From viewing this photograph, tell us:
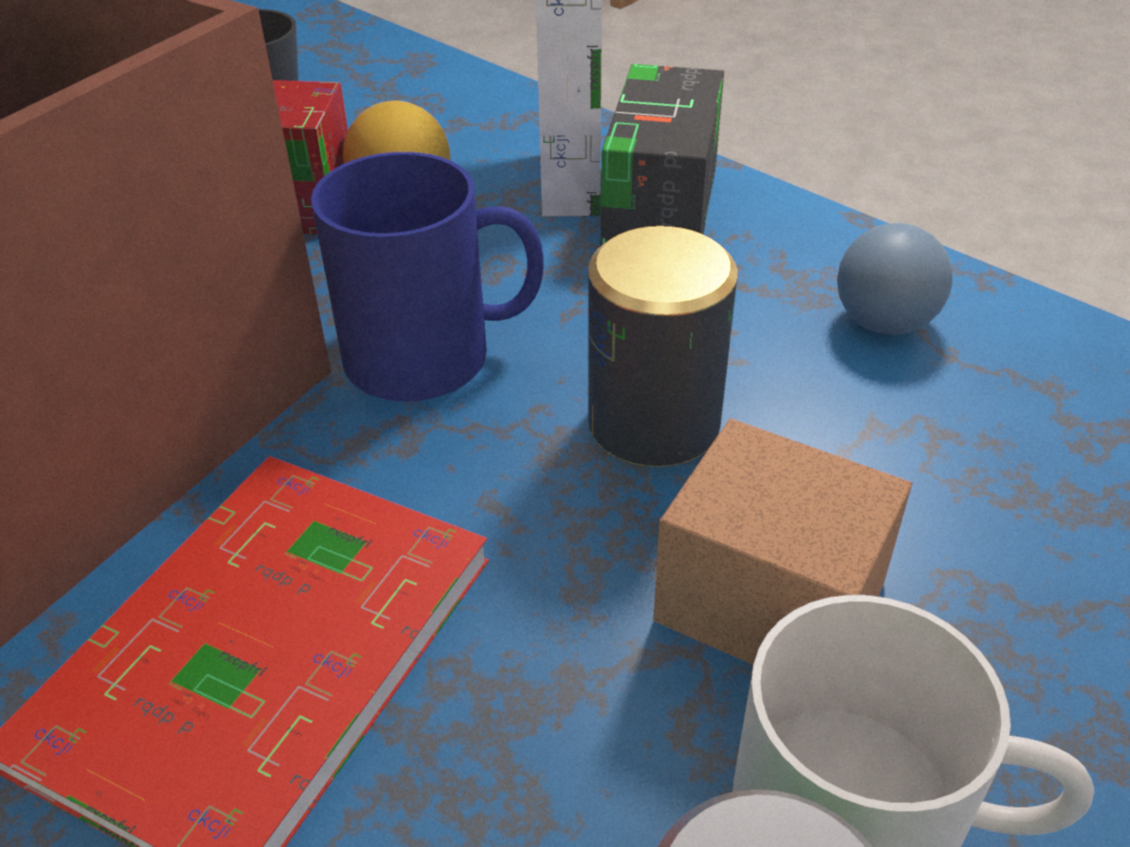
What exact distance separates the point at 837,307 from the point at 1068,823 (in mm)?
369

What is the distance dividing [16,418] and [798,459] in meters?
0.344

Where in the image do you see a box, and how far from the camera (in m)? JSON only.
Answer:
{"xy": [770, 537], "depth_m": 0.468}

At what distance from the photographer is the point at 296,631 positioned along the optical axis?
50.2 centimetres

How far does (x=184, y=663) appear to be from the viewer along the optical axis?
490 millimetres

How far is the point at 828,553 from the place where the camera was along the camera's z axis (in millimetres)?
461

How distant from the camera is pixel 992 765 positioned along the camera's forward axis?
1.245 feet

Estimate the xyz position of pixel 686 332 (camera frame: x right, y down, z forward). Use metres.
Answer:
(0.058, -0.044, 0.535)

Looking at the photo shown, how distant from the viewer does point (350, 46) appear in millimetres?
1001

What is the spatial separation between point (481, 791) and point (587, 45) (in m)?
0.462

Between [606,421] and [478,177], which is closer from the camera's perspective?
[606,421]

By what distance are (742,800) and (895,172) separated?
2.225 meters

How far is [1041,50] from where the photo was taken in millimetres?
2799

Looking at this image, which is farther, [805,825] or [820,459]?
[820,459]

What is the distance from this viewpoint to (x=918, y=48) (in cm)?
281.6

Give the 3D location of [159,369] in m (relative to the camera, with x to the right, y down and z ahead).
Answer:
(-0.198, -0.026, 0.543)

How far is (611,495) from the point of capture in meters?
0.586
